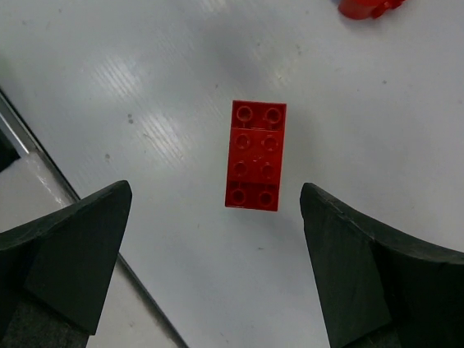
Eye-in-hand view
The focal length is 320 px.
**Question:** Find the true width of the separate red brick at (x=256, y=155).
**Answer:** 1.2in

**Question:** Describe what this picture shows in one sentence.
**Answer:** A red studded toy brick lies on a pale grey surface between two black gripper fingers, with part of another red object at the top right edge.

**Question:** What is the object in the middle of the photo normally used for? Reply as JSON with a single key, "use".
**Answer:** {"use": "building toy models by snapping pieces together"}

